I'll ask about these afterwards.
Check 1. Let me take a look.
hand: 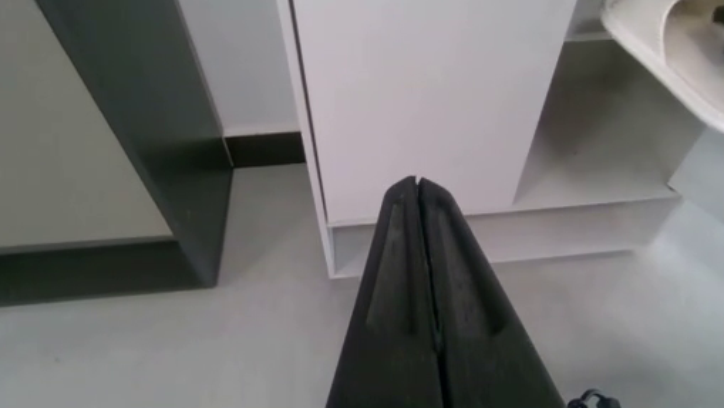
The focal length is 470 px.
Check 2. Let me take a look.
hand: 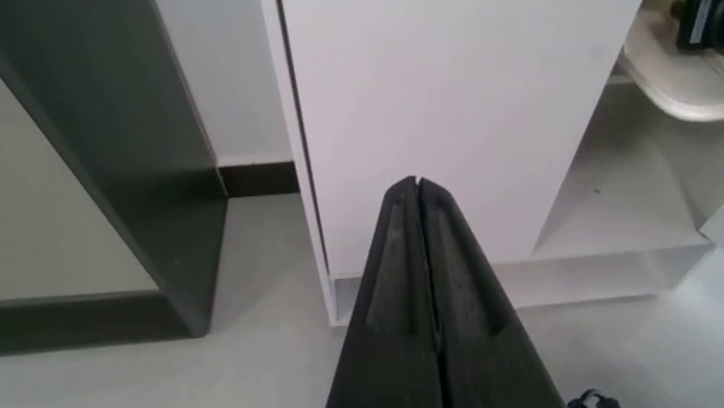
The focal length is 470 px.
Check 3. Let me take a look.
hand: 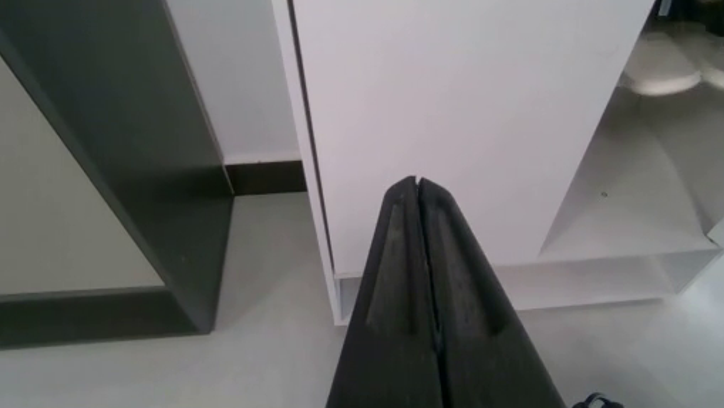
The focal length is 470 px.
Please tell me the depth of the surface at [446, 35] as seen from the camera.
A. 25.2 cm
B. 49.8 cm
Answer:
A. 25.2 cm
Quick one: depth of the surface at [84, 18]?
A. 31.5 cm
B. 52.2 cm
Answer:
A. 31.5 cm
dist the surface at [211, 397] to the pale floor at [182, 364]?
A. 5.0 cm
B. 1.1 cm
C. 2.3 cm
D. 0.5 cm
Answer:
A. 5.0 cm
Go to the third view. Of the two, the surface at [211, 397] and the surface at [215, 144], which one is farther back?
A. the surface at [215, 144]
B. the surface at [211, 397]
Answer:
A. the surface at [215, 144]
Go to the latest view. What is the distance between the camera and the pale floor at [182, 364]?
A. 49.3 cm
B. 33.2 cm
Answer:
A. 49.3 cm
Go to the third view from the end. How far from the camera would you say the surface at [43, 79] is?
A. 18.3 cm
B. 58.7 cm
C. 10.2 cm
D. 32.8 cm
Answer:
D. 32.8 cm
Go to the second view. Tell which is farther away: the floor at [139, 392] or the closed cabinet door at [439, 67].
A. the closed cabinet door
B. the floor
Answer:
B. the floor
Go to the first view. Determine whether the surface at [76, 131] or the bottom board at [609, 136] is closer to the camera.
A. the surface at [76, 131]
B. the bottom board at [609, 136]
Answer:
A. the surface at [76, 131]
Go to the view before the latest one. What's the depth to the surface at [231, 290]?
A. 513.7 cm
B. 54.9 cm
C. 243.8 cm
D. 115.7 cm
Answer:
B. 54.9 cm
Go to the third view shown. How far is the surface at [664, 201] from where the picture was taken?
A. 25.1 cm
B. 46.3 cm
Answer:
B. 46.3 cm
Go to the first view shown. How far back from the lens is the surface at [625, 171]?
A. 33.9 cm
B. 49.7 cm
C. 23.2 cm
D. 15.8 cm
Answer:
B. 49.7 cm
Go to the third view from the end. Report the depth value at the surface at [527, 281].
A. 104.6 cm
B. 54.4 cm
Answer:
B. 54.4 cm
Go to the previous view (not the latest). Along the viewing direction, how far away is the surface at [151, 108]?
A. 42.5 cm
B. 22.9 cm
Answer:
A. 42.5 cm
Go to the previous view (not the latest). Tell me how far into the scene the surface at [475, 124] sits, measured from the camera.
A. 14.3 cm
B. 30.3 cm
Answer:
B. 30.3 cm
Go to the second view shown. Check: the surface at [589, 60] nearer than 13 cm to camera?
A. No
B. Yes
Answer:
A. No
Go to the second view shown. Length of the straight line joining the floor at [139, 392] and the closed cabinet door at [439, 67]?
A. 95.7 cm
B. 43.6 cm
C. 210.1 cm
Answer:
B. 43.6 cm
